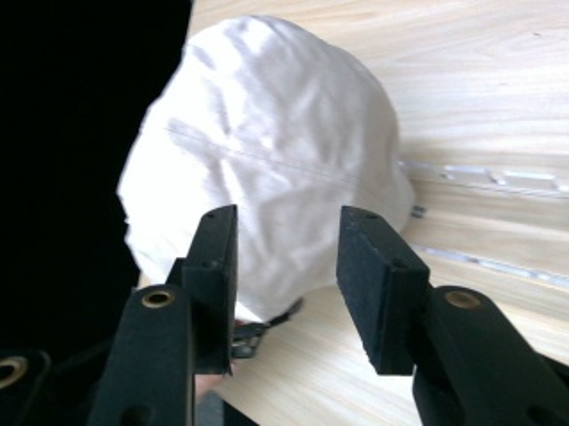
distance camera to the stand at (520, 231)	321 millimeters
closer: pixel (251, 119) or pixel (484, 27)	pixel (251, 119)
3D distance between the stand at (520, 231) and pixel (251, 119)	244 millimeters
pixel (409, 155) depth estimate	380 millimeters
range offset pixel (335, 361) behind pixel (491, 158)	71 millimeters
